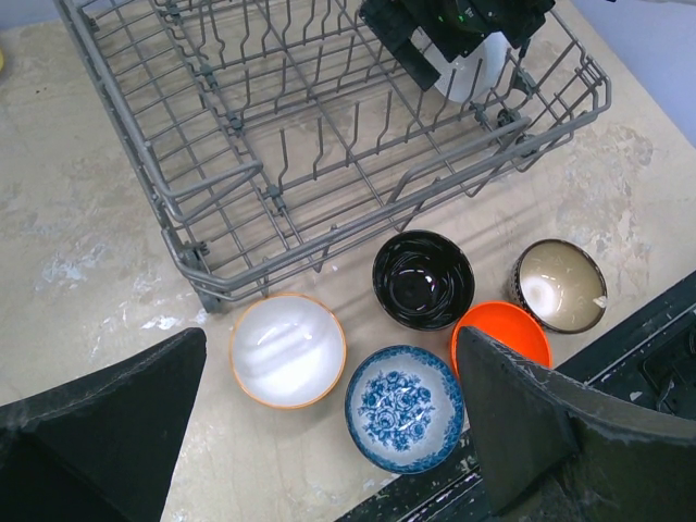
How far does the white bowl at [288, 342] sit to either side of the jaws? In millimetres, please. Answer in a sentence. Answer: Centering the tool tip on the white bowl at [288, 342] calls for a sideways translation of 60 mm to the left.
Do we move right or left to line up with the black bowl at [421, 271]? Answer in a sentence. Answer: For alignment with the black bowl at [421, 271], the direction of travel is right.
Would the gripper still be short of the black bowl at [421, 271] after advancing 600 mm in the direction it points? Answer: No
